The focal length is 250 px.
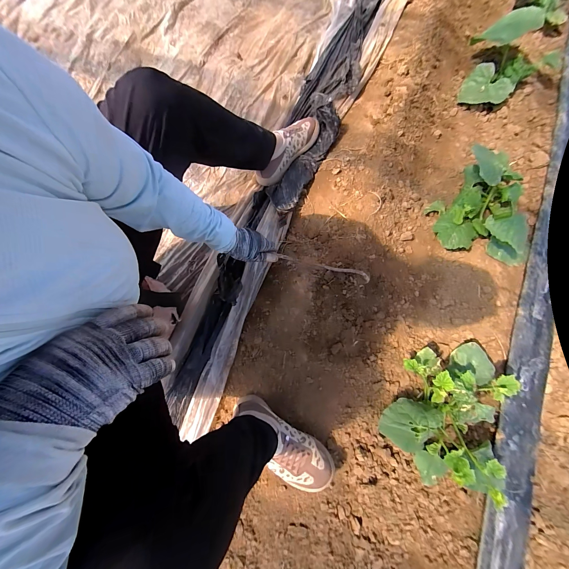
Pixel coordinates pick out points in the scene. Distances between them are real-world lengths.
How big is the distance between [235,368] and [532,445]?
0.720 metres

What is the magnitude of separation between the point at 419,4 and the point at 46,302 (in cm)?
131.2

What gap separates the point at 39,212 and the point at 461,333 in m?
0.814

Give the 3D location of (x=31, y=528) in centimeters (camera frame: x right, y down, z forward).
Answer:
(-15.3, 14.7, 15.2)

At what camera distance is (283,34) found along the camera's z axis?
2.893ft

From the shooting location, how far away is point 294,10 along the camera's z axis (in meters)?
0.910

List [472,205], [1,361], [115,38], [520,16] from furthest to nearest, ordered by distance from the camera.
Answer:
[115,38] > [520,16] > [472,205] > [1,361]

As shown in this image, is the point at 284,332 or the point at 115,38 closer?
the point at 284,332

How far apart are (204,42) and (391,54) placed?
2.028 feet

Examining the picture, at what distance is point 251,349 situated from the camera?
0.638m

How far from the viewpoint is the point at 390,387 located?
0.621 metres

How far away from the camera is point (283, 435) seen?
51.2cm

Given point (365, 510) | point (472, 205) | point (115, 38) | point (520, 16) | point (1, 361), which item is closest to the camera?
point (1, 361)

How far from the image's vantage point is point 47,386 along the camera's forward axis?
169 millimetres

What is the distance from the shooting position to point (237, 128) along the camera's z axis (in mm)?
559

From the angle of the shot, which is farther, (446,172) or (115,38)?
(115,38)

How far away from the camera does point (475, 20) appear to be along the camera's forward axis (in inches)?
34.29

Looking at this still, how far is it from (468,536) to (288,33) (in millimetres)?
1525

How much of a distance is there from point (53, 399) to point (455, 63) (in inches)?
49.10

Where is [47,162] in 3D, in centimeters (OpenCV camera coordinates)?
(-16.3, -8.4, 17.3)

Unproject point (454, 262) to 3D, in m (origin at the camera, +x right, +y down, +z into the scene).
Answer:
(0.469, -0.061, 0.694)

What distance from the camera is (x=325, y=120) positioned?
2.341 feet
